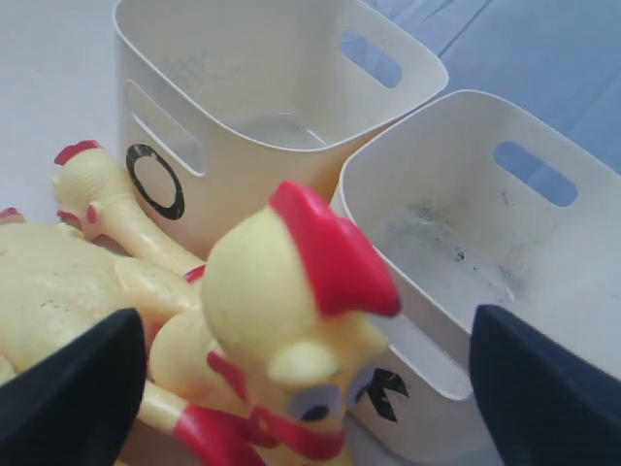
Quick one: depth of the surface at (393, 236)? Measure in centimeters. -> About 45.8 cm from the camera.
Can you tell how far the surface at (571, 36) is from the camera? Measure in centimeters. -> The depth is 48.9 cm.
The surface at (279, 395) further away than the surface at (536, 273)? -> No.
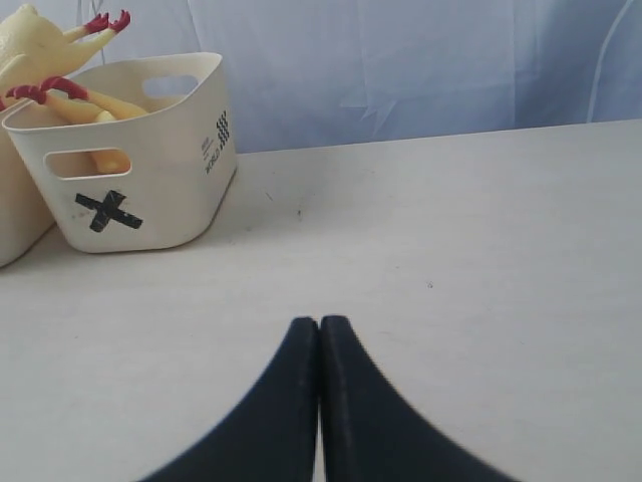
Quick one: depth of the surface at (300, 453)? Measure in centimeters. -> About 6.5 cm from the camera.
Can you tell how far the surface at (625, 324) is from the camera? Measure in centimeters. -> The depth is 35.6 cm.
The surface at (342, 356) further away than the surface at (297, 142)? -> No.
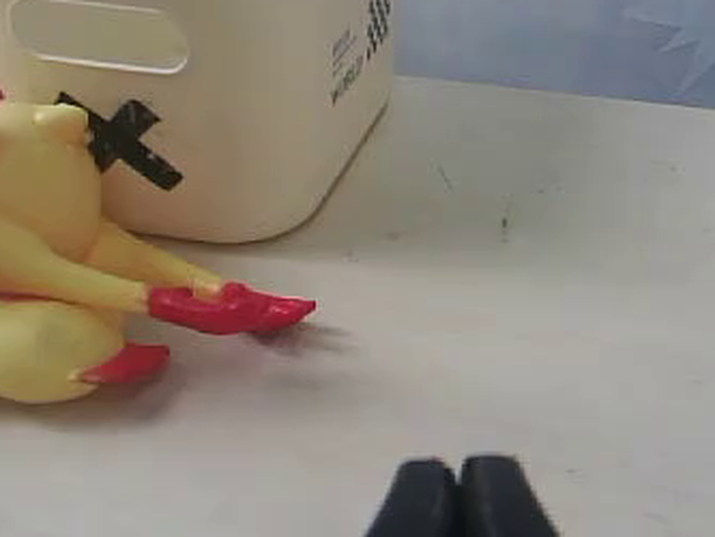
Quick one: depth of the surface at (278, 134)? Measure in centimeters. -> About 49.4 cm from the camera.
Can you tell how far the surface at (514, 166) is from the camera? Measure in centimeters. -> The depth is 59.7 cm.
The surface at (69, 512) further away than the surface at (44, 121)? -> No.
